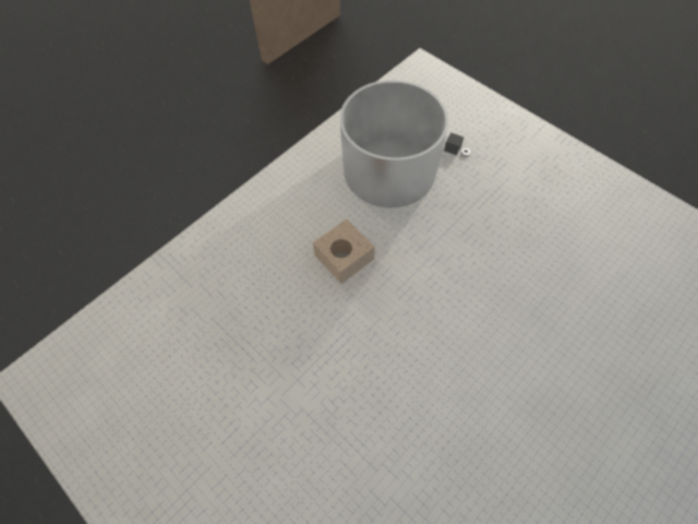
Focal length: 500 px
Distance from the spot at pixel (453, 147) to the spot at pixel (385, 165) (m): 0.184
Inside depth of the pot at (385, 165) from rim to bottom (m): 0.114
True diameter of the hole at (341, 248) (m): 0.031
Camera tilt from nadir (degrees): 29
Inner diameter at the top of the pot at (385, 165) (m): 0.147
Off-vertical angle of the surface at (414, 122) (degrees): 2
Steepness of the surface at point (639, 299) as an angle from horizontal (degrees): 0
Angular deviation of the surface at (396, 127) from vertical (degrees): 2
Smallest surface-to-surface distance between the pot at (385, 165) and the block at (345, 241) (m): 0.061
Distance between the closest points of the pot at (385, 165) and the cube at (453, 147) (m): 0.024
